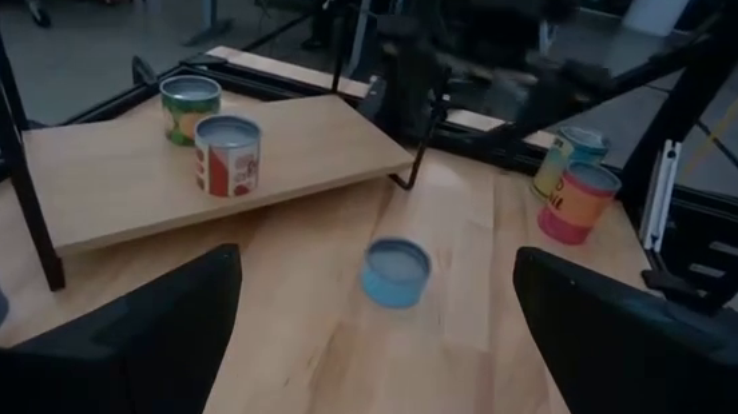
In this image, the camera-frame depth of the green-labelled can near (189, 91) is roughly 0.467 m.
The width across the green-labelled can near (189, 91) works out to 0.056 m.
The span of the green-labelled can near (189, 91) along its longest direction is 0.079 m.
